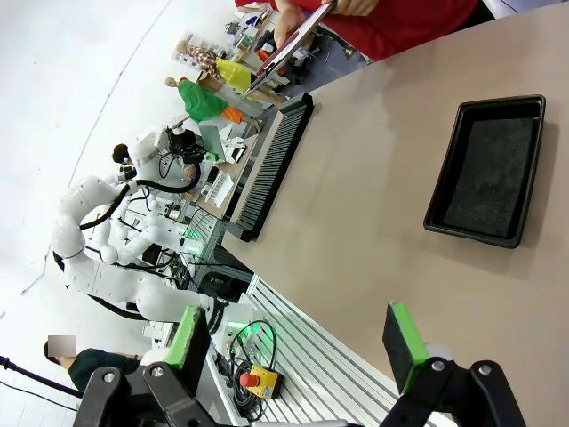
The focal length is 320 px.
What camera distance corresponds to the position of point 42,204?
13.944 feet

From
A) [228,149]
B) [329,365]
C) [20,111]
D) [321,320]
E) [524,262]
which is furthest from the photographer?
[20,111]

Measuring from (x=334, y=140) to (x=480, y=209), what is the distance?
0.465m

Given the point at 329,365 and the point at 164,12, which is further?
the point at 164,12

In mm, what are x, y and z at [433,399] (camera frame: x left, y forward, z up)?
(-43, 77, -53)

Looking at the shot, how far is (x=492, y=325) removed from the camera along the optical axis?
27.3cm

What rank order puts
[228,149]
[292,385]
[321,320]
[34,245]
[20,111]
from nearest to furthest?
1. [321,320]
2. [292,385]
3. [228,149]
4. [20,111]
5. [34,245]

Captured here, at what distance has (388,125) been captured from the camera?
57.2 cm

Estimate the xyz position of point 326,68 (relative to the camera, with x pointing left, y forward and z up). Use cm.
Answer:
(-49.1, 354.8, 181.8)

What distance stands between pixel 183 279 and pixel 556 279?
2.243 metres

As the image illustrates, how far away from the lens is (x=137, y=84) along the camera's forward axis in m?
4.507

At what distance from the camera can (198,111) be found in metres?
4.798

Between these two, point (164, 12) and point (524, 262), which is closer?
point (524, 262)

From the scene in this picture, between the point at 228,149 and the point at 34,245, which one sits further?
the point at 34,245

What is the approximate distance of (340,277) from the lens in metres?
0.532

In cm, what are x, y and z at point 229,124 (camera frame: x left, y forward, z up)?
(98.8, 540.6, 168.5)

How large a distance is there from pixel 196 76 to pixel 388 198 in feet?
17.153

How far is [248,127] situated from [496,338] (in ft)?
17.411

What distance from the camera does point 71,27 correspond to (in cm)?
374.5

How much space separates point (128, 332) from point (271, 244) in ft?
15.662

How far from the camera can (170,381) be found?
0.088 metres

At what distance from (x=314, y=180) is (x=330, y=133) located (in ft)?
0.423

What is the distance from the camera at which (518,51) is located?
0.336 m
